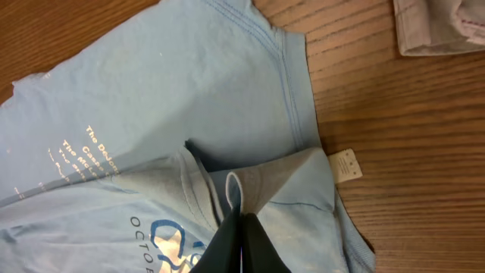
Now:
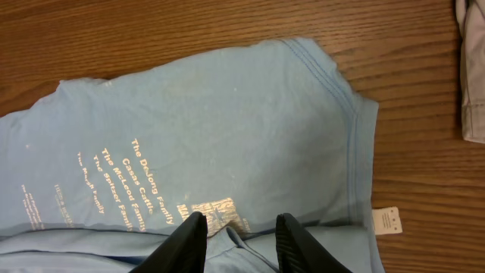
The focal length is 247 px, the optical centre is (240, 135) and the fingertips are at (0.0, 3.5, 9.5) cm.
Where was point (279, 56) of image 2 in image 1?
[189, 6]
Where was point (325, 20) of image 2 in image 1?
out of view
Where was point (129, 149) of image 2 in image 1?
[85, 137]
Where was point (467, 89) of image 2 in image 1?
out of view
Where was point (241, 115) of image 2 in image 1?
[173, 80]
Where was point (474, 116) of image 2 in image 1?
[404, 23]
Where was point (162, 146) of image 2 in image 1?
[112, 128]
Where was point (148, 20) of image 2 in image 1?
[70, 2]
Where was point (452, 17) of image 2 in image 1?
out of view
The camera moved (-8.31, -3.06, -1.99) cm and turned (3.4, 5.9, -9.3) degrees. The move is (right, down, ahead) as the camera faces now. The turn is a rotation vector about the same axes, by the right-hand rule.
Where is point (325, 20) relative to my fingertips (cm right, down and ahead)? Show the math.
In image 1: out of view, so can't triangulate
Depth by eye ~ 22.6 cm
Right of the camera ~ 7.9 cm
Down from the camera ~ -10.7 cm
From the fingertips = (right, down, depth) - fingertips = (7.9, -10.7, 22.6) - (0.0, 3.5, 9.5) = (7.9, -14.2, 13.1) cm
Would closing now pinch that exact spot? no
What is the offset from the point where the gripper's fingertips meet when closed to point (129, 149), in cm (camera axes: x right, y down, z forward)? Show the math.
In image 1: (85, 137)
Lens distortion: small
With the camera's turn undone = (85, 137) rotated by (-3.4, -5.9, 9.3) degrees = (48, 123)
Parallax in x = 48 - 129 = -81 px
Pixels from centre = 48 - 240 = -192 px
Depth = (focal length * move right - pixels from centre * move ahead) / parallax = (247 * (-8.31) - (-192) * (-1.99)) / (-81) = (-2052.57 - 382.08) / (-81) = -2434.65 / (-81) = 30.1 cm
Right of the camera ~ -13.6 cm
Down from the camera ~ 1.8 cm
From the fingertips = (right, down, depth) - fingertips = (-13.6, 1.8, 30.1) - (0.0, 3.5, 9.5) = (-13.6, -1.7, 20.6) cm
Would closing now pinch that exact spot? no
